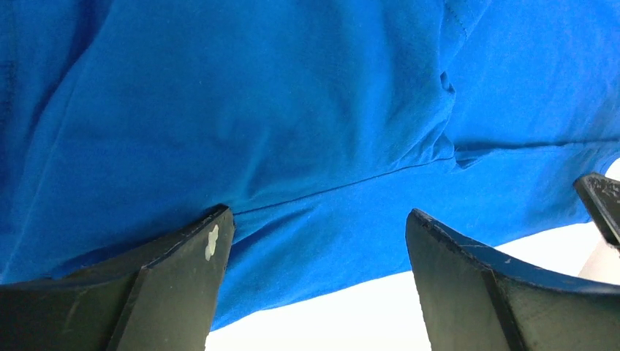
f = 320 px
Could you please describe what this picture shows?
A rumpled blue cloth lies on a white surface, with dark gripper fingers reaching in from the bottom edge.
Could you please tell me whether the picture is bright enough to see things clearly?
Yes, the scene is brightly lit and the main things in view are easy to see.
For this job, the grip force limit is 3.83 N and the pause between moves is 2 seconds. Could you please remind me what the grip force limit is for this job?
3.83 N
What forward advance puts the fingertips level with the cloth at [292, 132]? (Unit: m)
0.03 meters
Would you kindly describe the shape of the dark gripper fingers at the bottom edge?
They are long and taper towards rounded tips.
